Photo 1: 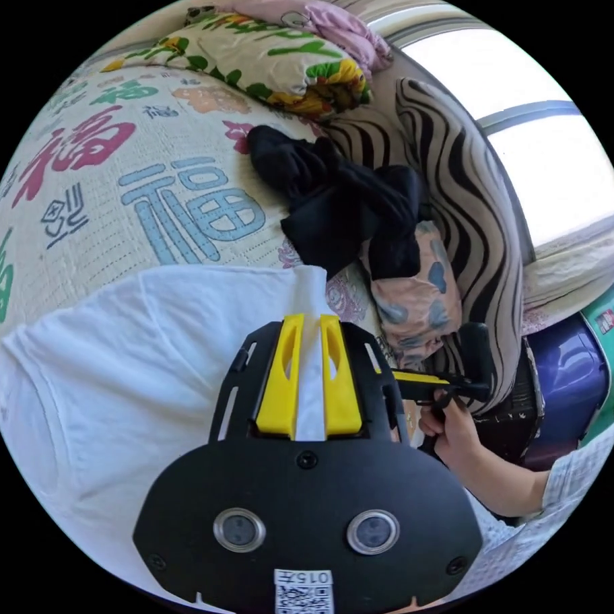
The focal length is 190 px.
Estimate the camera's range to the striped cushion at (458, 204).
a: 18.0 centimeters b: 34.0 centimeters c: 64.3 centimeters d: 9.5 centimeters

b: 34.0 centimeters

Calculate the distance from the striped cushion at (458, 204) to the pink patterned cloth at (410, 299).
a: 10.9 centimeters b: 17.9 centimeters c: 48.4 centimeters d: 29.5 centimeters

d: 29.5 centimeters

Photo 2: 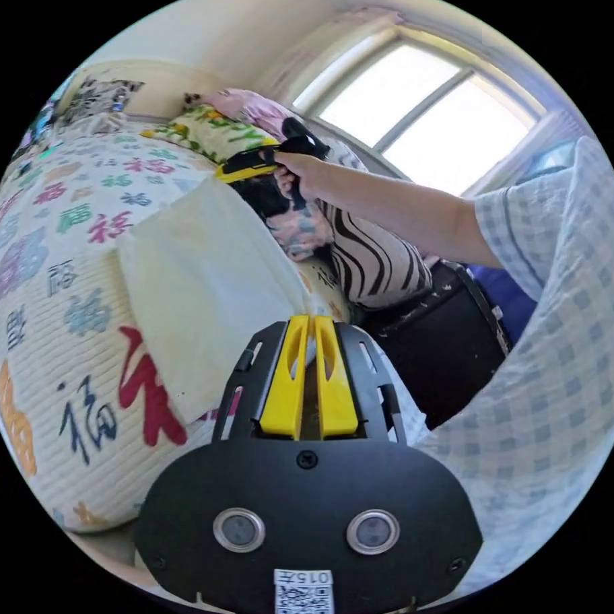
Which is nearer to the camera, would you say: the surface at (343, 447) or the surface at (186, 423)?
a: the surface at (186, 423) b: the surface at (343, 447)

b: the surface at (343, 447)

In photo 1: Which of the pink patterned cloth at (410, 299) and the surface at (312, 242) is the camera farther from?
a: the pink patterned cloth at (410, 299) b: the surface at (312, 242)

a: the pink patterned cloth at (410, 299)

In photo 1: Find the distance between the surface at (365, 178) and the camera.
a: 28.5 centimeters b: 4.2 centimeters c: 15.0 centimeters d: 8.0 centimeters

a: 28.5 centimeters

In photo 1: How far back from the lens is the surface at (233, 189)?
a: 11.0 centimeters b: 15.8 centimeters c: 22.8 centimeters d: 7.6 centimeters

c: 22.8 centimeters

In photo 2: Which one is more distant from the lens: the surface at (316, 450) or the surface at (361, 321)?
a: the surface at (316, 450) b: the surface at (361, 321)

b: the surface at (361, 321)

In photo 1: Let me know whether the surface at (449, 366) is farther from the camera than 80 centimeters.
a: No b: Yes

a: No

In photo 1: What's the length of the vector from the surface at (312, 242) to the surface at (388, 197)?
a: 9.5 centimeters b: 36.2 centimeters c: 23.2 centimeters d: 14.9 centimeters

d: 14.9 centimeters

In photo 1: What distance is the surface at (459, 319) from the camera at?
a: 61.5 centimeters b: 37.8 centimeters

b: 37.8 centimeters

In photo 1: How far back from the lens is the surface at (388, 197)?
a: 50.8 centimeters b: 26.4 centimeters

b: 26.4 centimeters

